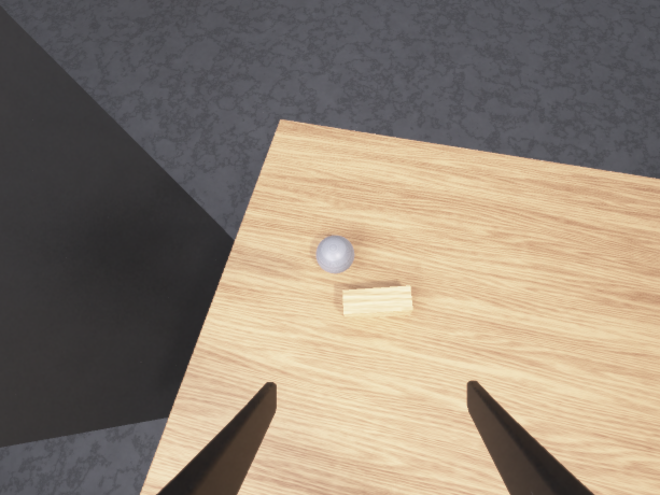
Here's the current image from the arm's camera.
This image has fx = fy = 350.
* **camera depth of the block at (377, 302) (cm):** 35.7
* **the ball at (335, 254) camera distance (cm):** 37.0
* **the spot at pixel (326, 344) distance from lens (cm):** 37.9
